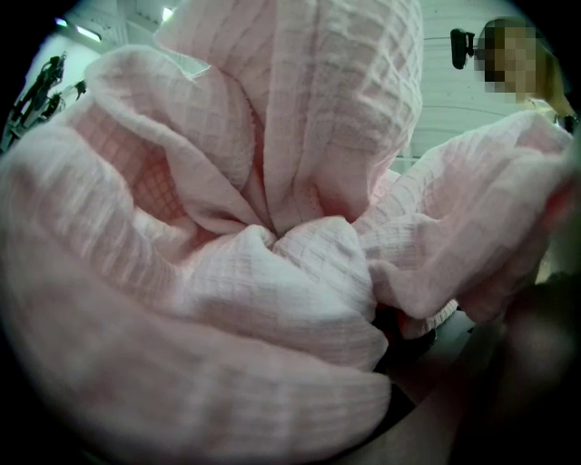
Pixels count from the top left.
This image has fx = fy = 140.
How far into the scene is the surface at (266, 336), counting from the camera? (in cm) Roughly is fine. Around 6 cm.
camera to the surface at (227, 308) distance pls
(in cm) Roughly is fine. Somewhere near 6 cm.
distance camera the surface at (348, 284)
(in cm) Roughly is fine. Looks like 7 cm.
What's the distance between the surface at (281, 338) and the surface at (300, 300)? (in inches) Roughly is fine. The distance is about 1 in.
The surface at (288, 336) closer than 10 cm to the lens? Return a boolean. True
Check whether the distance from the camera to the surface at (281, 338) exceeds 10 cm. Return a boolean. False
